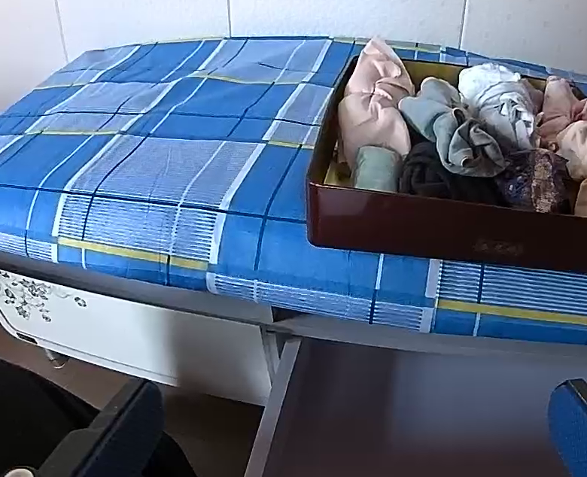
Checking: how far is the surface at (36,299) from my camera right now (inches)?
Maybe 23.3 inches.
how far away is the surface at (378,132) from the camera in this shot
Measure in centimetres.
I'd say 39.8 centimetres.
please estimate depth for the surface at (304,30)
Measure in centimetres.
The surface at (304,30) sits about 74.0 centimetres away.
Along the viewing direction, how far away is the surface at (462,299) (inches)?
13.1 inches or so.
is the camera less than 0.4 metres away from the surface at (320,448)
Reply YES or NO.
NO
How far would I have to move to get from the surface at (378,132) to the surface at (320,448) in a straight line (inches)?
13.6 inches
